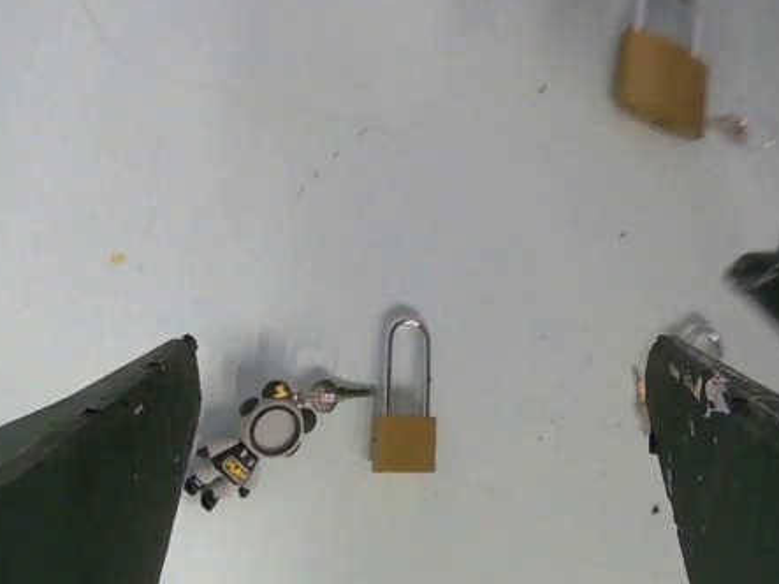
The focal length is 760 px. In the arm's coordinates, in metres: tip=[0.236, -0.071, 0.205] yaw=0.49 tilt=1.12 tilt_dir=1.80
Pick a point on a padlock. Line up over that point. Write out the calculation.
Padlock: pixel (663, 73)
Spot straight below the gripper: (211, 383)
Gap right in the image ~ 0.255 m
Gap up in the image ~ 0.187 m
Image right, in the arm's axes = (cos(yaw), sin(yaw)) = (cos(0.49), sin(0.49)) = (0.882, 0.471)
Image up, in the arm's axes = (-sin(yaw), cos(yaw)) = (-0.471, 0.882)
Move = gap right * image right + gap up * image up = 0.255 * (0.882, 0.471) + 0.187 * (-0.471, 0.882) = (0.137, 0.285) m
Target = tip + move = (0.236, -0.071) + (0.137, 0.285) = (0.373, 0.214) m
Distance to move = sqrt(0.137**2 + 0.285**2) = 0.316 m
Already lined up (within 0.02 m)? 0.316 >= 0.02, so no
